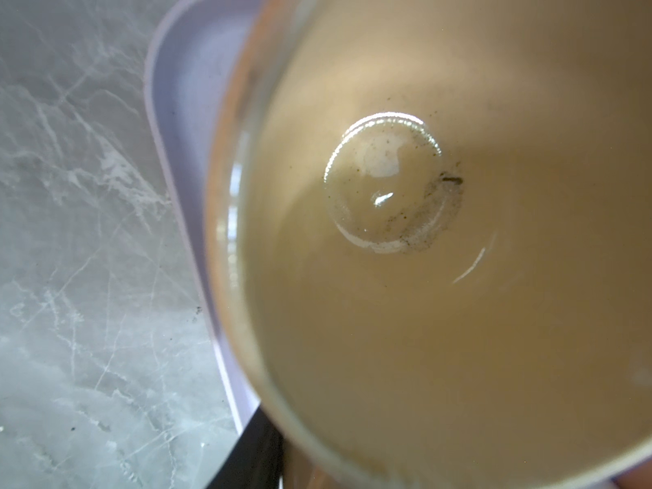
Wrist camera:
1. In this picture, how far from the camera is the spot at pixel (x=103, y=32), in inches?
Approx. 4.1 inches.
2. Which is closer to where the photo was taken from, the spot at pixel (x=194, y=121) or the spot at pixel (x=170, y=340)?
The spot at pixel (x=194, y=121).
3. I'm trying to figure out if the spot at pixel (x=24, y=115) or the spot at pixel (x=92, y=296) is closer to the camera. Which?
The spot at pixel (x=24, y=115).
4. How far into the scene is the spot at pixel (x=133, y=276), counting from the camera, in inches?
Approx. 5.2 inches.
5. From the camera, how far is the spot at pixel (x=24, y=173), in inches?
Approx. 4.6 inches.
